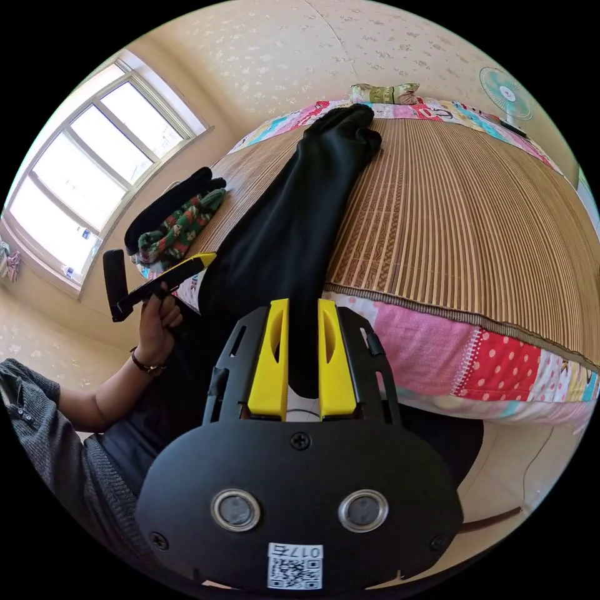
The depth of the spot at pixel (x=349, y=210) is 10.3 in.
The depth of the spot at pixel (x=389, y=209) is 9.0 in.
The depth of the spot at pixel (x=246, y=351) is 3.2 in.
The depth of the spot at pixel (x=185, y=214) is 14.9 in.
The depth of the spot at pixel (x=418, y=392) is 6.0 in.
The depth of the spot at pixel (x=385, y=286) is 7.2 in.
